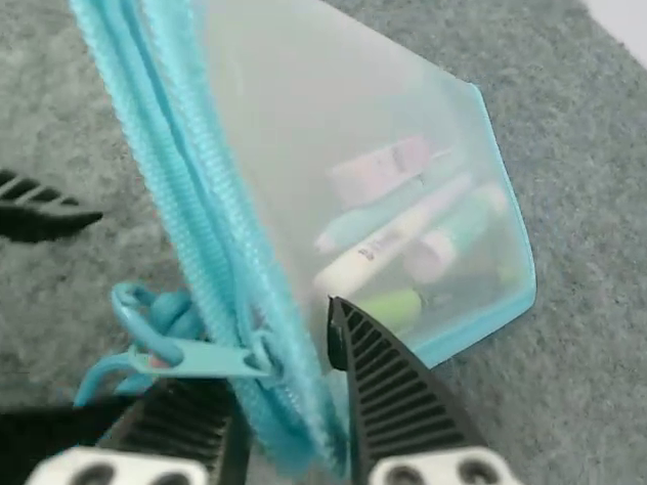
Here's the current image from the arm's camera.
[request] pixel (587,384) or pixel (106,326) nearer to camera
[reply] pixel (106,326)
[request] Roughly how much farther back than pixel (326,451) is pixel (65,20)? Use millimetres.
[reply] 128
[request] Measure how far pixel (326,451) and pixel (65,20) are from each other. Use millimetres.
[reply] 243
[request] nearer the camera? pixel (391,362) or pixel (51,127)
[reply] pixel (391,362)
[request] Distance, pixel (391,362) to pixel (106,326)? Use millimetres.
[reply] 137
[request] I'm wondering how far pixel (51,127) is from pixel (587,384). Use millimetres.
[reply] 288
